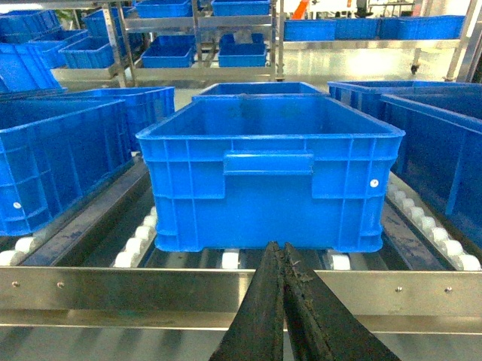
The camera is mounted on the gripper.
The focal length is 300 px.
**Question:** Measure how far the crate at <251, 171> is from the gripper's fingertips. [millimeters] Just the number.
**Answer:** 249

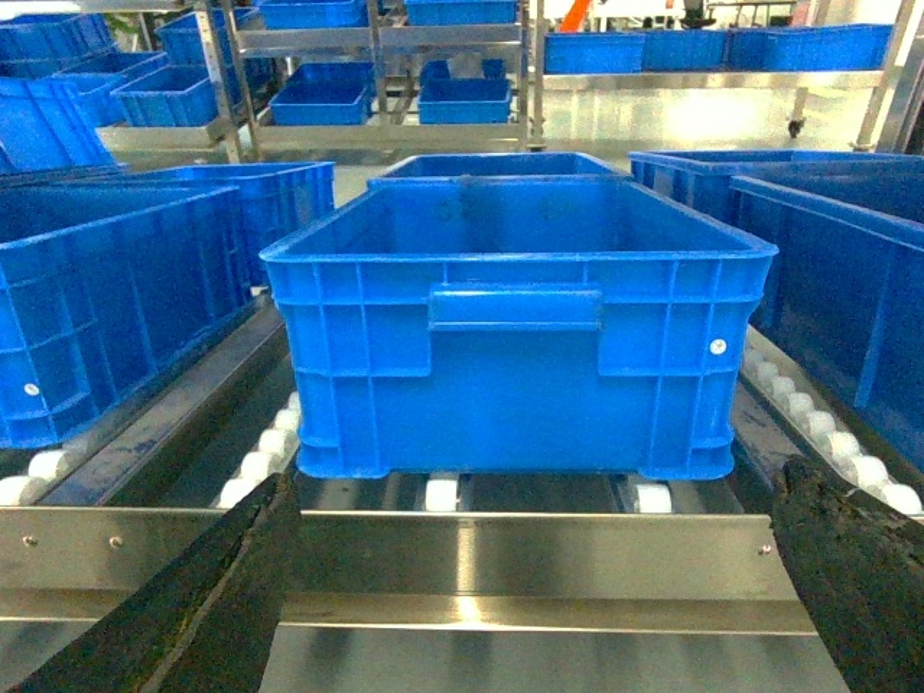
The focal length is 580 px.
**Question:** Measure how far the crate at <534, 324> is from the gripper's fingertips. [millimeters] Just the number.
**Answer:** 248

